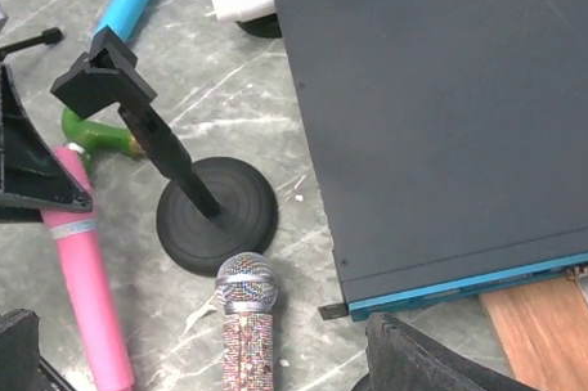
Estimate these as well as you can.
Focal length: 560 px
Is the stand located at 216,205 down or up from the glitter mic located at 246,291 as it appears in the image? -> Up.
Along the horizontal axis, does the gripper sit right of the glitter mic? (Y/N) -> N.
